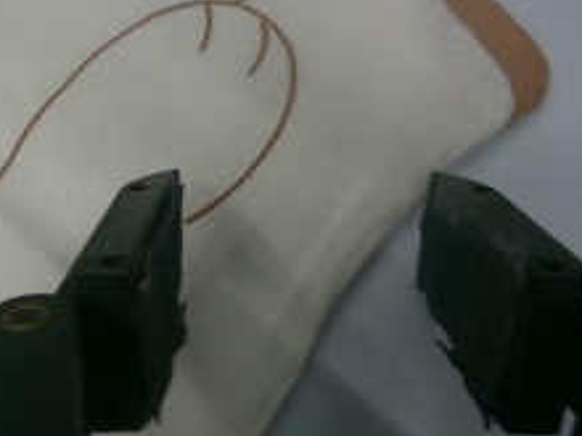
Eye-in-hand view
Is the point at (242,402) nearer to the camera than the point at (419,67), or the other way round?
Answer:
Of the point at (419,67) and the point at (242,402), the lower depth value goes to the point at (242,402).
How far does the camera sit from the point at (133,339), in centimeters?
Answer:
The distance from the camera to the point at (133,339) is 7.0 cm.
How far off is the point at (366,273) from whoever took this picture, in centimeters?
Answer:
The range from the camera to the point at (366,273) is 11.2 cm.
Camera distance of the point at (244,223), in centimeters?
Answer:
The point at (244,223) has a depth from the camera of 11.5 cm.
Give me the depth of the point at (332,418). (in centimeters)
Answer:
The z-distance from the camera to the point at (332,418) is 10.2 cm.
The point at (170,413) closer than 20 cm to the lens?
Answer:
Yes
